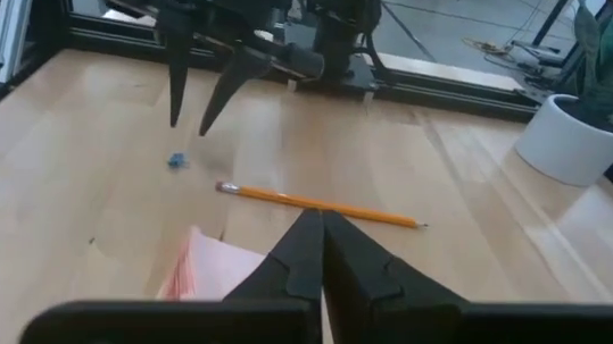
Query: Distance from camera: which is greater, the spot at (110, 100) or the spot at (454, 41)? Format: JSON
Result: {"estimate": "spot at (454, 41)"}
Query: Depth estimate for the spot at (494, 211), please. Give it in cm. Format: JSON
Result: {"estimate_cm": 38.2}
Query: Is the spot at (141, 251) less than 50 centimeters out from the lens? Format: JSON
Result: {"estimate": true}
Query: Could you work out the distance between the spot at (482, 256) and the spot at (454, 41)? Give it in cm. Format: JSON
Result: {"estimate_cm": 373.4}
